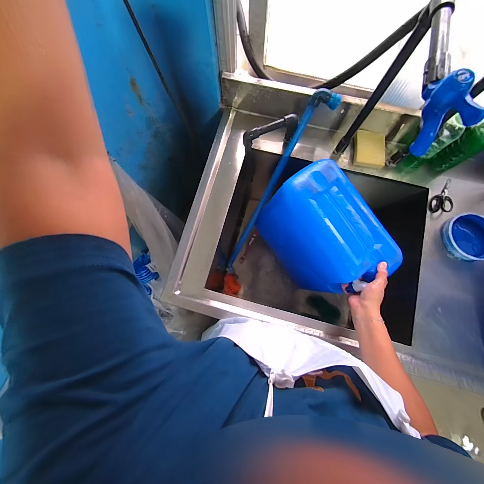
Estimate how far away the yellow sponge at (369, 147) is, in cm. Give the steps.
Edge pixels: (368, 130), (368, 167)
Real size ≈ 10.3 cm
Size in the image = 167 − 130 = 37 px
Focal length ≈ 230 px
Distance = focal length × real size / size in the image = 230 × 10.3 / 37 = 64.0 cm
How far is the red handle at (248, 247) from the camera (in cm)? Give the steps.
Edge pixels: (256, 231), (239, 263)
Real size ≈ 15.0 cm
Size in the image = √((256 − 239)² + (263 − 231)²) = 36 px
Distance = focal length × real size / size in the image = 230 × 15.0 / 36 = 95.8 cm
